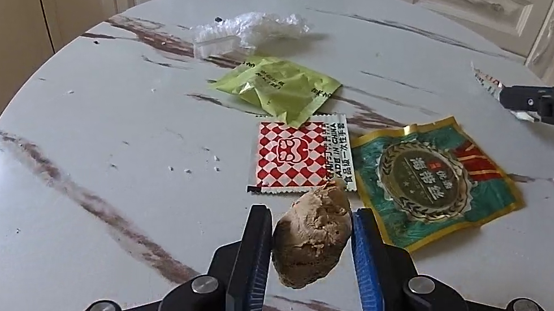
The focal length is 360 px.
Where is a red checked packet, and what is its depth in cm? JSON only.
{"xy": [297, 160], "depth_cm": 25.2}
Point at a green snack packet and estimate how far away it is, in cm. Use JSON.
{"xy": [425, 180], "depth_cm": 25.1}
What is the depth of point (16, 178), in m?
0.21
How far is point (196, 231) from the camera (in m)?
0.21
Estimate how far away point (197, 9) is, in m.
0.43
